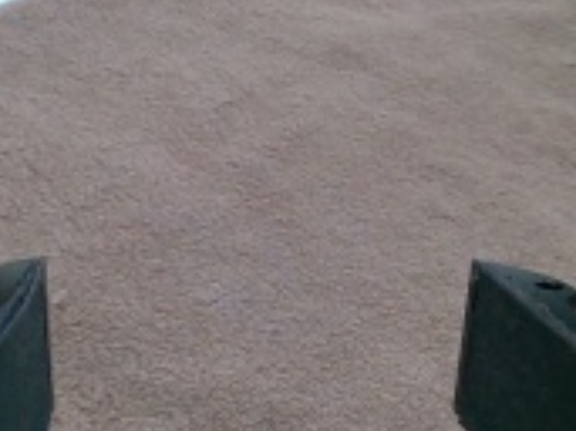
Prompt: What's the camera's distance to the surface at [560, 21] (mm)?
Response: The depth is 338 mm.

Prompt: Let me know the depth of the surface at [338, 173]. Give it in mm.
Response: Maybe 261 mm.

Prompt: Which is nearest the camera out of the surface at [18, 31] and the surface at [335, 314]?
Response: The surface at [335, 314] is in front.

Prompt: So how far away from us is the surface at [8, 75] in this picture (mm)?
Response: That's 252 mm.

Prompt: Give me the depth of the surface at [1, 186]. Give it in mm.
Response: Around 224 mm.

